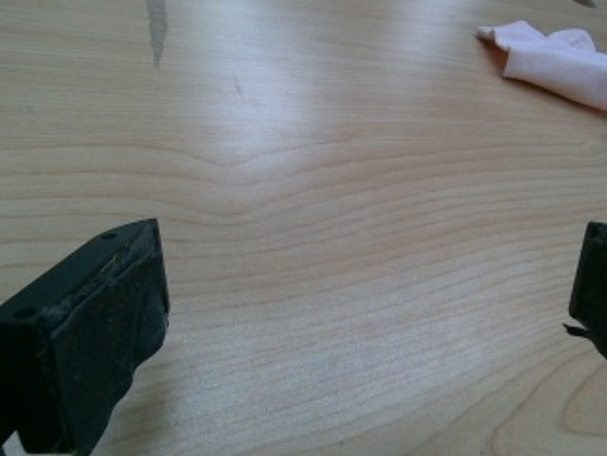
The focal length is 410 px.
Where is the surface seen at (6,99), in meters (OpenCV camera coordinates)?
(-0.109, -0.047, 0.157)

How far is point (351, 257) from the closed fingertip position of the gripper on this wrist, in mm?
35

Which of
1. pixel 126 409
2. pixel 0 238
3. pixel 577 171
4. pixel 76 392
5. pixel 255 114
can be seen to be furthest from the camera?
pixel 577 171

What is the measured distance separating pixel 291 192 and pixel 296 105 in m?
0.059

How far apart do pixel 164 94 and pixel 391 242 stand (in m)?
0.115

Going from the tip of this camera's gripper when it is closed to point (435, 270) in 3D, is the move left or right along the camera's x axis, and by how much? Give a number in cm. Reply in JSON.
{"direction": "right", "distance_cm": 3.2}

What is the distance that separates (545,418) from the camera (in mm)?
121

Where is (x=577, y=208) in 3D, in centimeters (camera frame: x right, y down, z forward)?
(13.5, -1.0, 19.5)

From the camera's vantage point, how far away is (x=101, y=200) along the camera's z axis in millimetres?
138

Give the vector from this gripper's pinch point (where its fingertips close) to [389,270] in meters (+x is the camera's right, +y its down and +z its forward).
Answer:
(0.015, 0.013, 0.034)

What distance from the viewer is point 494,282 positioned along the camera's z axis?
0.152 meters

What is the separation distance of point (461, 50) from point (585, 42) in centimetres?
10.9

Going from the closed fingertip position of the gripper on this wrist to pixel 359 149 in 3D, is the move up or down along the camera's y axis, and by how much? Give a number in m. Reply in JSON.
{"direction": "up", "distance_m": 0.038}

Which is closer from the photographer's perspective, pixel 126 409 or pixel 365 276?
pixel 126 409

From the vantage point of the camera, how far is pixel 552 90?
0.871ft

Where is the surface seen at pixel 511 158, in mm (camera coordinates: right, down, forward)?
(109, -36, 209)

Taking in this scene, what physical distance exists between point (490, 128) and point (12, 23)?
9.36 inches

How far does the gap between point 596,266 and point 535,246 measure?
0.330 ft

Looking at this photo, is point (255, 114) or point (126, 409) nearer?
point (126, 409)

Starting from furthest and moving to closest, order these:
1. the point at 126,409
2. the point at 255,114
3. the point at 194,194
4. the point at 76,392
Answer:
the point at 255,114, the point at 194,194, the point at 126,409, the point at 76,392

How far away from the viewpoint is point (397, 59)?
25.1cm

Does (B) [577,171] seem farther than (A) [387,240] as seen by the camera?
Yes

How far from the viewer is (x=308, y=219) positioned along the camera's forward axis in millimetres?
152

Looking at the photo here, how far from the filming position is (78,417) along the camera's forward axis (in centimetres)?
6.2

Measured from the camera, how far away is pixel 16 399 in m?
0.058

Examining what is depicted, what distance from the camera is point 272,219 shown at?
0.148 m

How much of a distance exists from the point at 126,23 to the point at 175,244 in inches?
5.45
